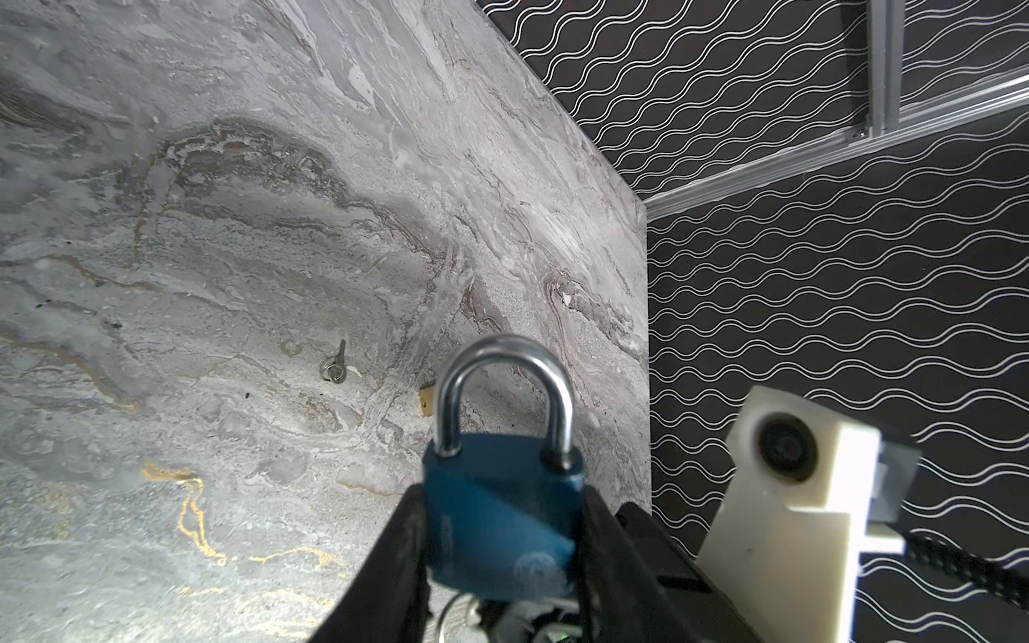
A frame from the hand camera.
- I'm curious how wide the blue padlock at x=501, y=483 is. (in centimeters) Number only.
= 3.6
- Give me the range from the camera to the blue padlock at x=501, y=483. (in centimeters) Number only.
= 7.9
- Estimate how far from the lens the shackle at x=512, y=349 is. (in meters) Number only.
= 0.076
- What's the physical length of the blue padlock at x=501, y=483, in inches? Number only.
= 2.2
